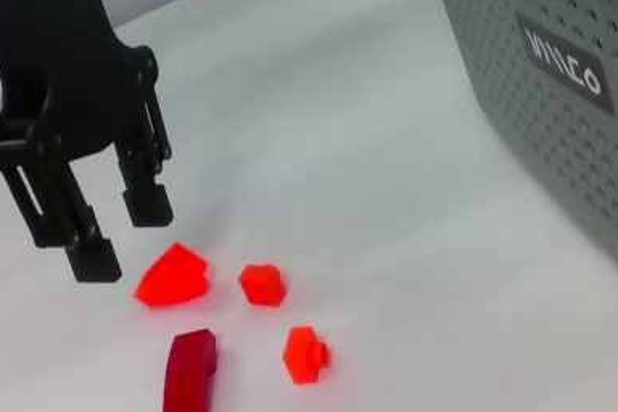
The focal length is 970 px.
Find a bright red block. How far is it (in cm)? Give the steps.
Pixel: (263, 285)
Opposite edges: (242, 285), (284, 285)
Span in the image = 284 − 242 = 42 px
True span ≈ 1.8 cm
Depth = focal length × true span / span in the image = 970 × 1.8 / 42 = 41.6 cm
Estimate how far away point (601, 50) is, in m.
0.29
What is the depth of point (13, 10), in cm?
36.9
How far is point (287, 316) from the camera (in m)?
0.42
